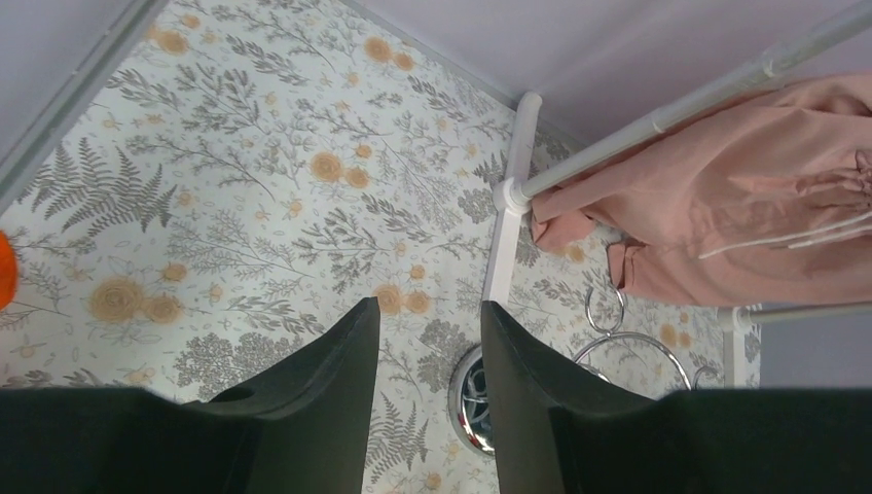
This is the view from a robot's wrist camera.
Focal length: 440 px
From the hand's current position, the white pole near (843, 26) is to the right.
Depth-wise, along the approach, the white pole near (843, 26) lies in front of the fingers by 239 millimetres.
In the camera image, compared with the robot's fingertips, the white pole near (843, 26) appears higher.
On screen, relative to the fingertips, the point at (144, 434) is lower.
